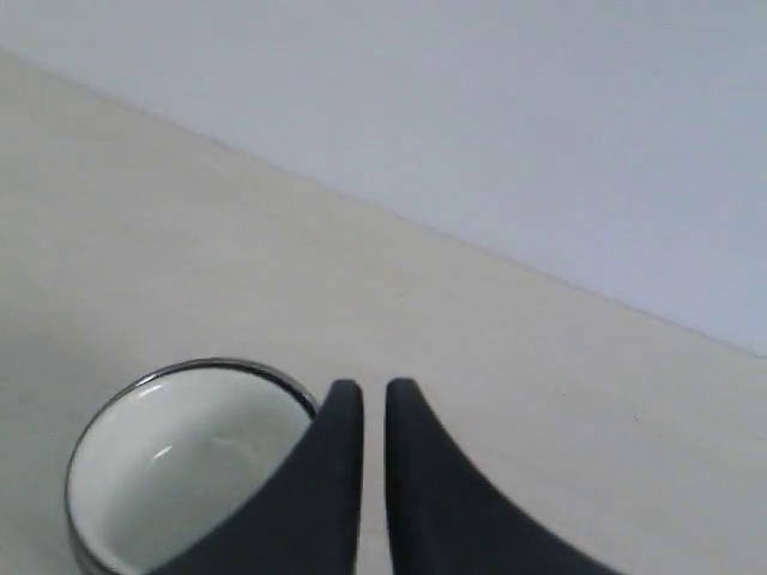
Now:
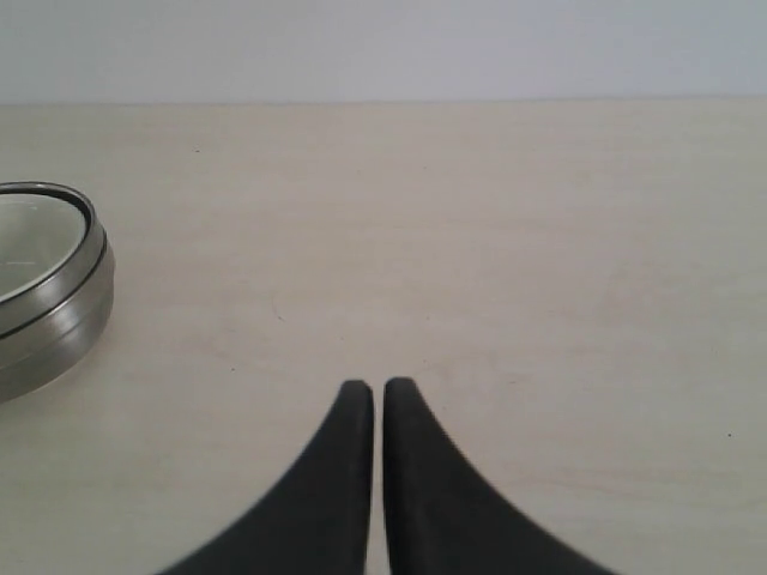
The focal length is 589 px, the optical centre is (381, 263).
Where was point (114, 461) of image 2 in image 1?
out of view
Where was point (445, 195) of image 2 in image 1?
[682, 489]
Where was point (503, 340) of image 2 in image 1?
out of view
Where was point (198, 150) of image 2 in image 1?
[425, 305]
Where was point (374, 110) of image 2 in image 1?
[609, 314]
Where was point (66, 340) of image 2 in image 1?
out of view
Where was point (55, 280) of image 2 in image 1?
hidden
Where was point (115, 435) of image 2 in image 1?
out of view
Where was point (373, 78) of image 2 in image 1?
[620, 281]
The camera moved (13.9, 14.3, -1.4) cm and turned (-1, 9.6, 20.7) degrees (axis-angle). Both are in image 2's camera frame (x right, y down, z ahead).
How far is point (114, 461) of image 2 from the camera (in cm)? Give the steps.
Same point in image 1: out of view, so can't triangulate
Depth ~ 30.4 cm
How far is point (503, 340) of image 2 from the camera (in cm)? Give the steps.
Same point in image 1: out of view, so can't triangulate
Depth ~ 36.2 cm
